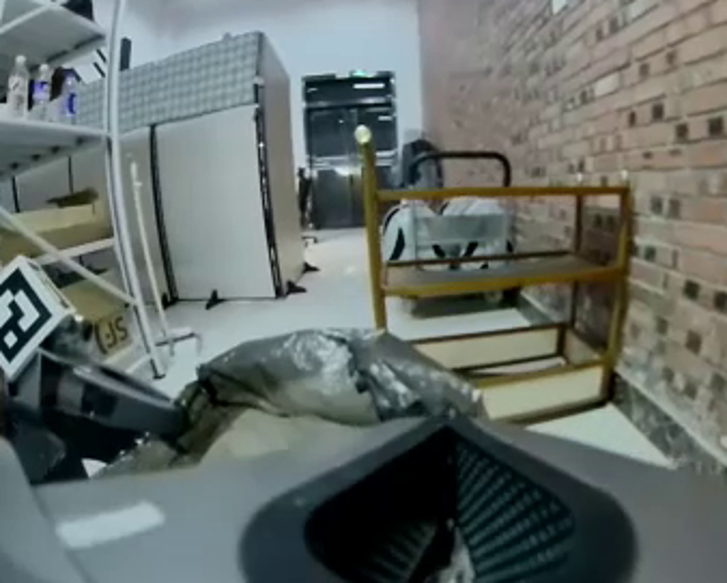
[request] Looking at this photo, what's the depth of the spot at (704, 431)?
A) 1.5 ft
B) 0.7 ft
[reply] A)
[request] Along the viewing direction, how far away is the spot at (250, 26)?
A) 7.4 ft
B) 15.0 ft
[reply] B)
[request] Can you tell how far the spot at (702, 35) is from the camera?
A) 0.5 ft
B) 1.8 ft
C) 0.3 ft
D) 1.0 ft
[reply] D)
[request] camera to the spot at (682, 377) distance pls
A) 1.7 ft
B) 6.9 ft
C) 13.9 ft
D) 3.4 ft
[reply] A)
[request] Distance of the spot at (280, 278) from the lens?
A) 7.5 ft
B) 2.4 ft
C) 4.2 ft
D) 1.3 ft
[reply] A)
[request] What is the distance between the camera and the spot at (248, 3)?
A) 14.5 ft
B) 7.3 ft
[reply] A)
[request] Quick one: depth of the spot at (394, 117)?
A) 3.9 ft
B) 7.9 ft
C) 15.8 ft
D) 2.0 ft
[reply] C)
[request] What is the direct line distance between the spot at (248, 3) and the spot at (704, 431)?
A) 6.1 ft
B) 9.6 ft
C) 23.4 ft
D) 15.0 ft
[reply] C)
